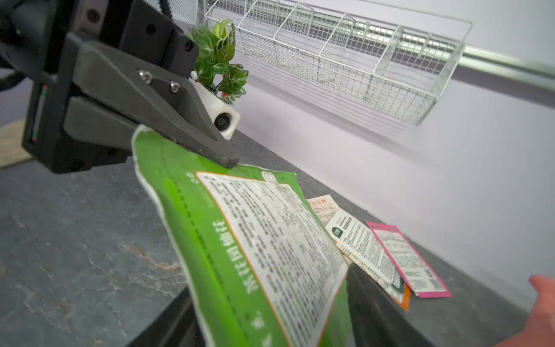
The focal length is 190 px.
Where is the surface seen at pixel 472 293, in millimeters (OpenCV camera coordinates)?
(413, 247, 413)

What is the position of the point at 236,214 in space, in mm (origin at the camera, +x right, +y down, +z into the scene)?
(-17, 18, 80)

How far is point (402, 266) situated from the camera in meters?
0.411

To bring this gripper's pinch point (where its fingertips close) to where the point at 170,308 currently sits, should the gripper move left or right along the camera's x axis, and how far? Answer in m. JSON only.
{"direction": "left", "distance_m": 0.039}

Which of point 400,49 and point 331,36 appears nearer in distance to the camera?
point 400,49

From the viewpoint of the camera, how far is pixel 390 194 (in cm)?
50.6

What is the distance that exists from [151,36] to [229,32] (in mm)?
274

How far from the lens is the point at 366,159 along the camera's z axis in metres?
0.519

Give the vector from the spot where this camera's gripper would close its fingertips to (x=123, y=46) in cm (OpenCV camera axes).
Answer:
(-8.5, -11.3, 1.0)

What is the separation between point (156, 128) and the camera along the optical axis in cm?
9.3

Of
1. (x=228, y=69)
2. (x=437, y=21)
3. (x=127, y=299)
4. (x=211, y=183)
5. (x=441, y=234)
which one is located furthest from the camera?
(x=441, y=234)

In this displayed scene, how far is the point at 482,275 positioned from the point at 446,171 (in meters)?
0.240

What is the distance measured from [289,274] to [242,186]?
4.3 cm

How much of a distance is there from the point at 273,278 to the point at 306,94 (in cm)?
57.8

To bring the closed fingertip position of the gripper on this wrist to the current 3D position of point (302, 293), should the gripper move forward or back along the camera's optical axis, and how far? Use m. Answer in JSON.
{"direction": "back", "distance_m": 0.020}

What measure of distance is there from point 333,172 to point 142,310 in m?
0.497

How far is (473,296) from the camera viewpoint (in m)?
0.406

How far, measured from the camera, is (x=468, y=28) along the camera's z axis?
379 millimetres

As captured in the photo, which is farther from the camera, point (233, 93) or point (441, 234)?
point (441, 234)

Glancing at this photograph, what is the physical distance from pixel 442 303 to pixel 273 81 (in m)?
0.666

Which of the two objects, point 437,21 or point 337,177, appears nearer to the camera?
point 437,21

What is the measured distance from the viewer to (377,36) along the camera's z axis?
1.462 feet

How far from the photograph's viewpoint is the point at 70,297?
236 millimetres

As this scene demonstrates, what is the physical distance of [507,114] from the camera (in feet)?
1.203

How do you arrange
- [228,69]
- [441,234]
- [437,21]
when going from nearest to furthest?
[228,69] < [437,21] < [441,234]

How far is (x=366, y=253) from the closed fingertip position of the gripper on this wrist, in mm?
380

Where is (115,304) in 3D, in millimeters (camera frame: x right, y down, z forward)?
(-204, 158, 242)
